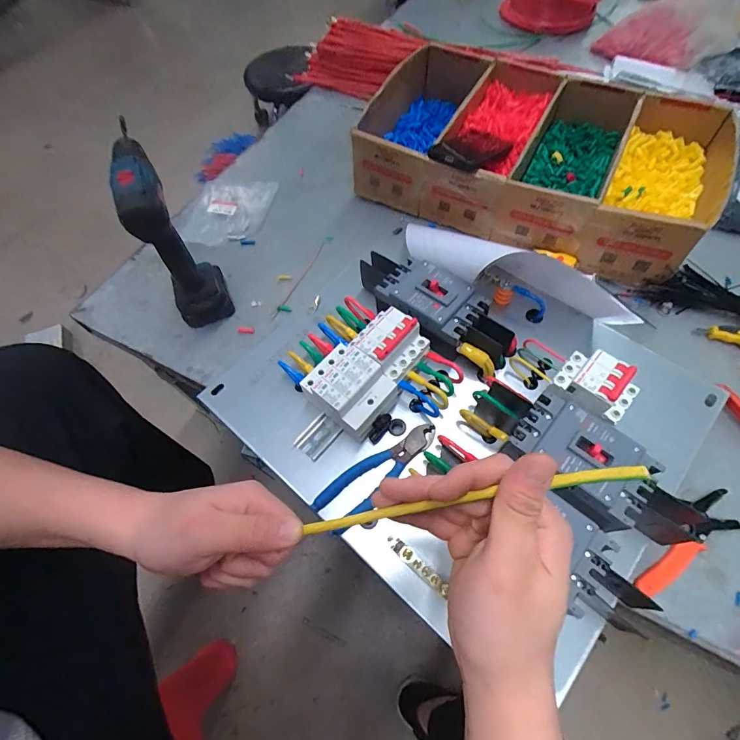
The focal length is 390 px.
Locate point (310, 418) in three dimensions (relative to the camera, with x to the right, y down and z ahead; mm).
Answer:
(-74, 61, 485)

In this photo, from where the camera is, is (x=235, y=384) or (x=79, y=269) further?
(x=79, y=269)

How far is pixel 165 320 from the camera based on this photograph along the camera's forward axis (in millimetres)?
586

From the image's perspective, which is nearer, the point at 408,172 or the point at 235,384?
the point at 235,384

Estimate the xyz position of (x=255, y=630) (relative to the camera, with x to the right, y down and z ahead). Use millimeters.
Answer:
(-225, 511, 767)

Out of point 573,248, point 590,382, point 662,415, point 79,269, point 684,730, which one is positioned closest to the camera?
point 590,382

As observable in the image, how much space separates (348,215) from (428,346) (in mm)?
330

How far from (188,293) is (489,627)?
0.498 m

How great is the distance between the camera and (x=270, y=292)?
593mm

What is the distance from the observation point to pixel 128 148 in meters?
0.426

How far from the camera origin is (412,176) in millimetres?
608

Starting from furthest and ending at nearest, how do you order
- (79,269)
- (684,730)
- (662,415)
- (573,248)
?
(79,269), (684,730), (573,248), (662,415)

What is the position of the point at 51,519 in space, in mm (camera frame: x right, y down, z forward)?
(-231, 108, 282)

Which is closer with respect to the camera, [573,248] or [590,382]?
[590,382]

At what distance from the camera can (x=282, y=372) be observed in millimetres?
514

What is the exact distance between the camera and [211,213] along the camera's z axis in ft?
2.121

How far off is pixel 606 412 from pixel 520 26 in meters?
1.240

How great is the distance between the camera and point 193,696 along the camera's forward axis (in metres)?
0.603

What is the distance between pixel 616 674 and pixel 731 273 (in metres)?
0.726

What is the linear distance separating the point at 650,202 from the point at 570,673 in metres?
0.616

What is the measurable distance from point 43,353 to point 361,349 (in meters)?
0.350

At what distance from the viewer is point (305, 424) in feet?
1.582

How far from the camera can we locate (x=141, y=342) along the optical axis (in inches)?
21.91
